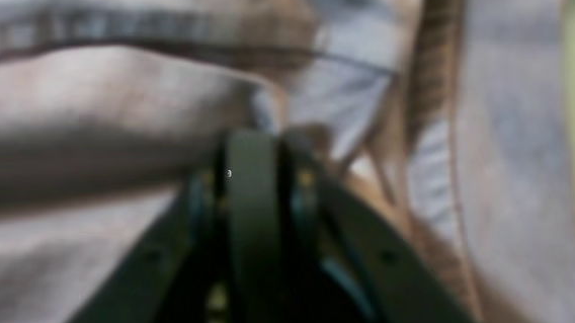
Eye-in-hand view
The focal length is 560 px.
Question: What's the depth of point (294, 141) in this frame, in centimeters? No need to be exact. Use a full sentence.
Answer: Point (294, 141) lies at roughly 12 cm from the camera.

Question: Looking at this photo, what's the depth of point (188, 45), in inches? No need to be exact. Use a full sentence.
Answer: Point (188, 45) appears at a camera distance of 5 in.

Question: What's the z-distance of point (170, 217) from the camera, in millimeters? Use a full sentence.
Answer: Relative to the camera, point (170, 217) sits at a depth of 93 mm.

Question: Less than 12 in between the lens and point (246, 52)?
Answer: Yes.

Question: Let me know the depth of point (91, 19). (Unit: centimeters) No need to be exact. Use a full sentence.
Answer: Point (91, 19) is at a depth of 12 cm.

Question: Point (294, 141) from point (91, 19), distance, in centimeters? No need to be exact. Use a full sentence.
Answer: The real-world distance between point (294, 141) and point (91, 19) is approximately 5 cm.

